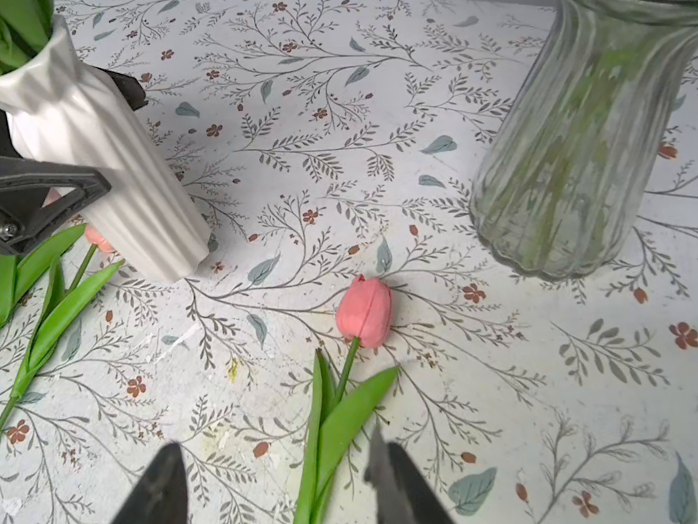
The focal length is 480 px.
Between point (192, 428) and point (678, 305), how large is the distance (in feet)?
1.098

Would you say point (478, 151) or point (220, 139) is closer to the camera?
point (478, 151)

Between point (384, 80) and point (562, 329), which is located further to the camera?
point (384, 80)

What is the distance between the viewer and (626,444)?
0.322m

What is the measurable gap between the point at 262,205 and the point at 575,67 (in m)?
0.260

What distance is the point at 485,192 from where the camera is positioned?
0.344m

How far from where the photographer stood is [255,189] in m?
0.424

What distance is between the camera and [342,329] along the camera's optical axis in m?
0.336

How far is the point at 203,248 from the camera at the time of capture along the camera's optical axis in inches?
12.61

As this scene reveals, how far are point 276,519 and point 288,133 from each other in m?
0.298

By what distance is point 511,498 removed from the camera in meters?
0.311

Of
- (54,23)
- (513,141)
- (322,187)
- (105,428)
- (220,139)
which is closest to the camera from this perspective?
(54,23)

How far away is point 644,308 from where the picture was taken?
1.177 feet

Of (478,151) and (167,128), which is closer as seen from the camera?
(478,151)

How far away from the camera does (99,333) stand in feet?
1.207

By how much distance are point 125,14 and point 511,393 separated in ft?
1.949

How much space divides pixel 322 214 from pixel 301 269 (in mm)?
51

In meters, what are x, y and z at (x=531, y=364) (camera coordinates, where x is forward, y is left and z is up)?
(0.345, -0.116, -0.059)

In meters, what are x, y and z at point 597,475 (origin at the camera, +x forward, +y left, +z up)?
(0.315, -0.139, -0.111)

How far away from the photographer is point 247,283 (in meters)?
0.381

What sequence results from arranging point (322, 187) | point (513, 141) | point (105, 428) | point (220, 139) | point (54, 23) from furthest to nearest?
point (220, 139), point (322, 187), point (105, 428), point (513, 141), point (54, 23)

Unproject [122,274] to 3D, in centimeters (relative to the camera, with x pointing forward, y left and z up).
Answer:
(39.1, 19.3, -0.9)

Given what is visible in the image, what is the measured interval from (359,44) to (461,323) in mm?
307
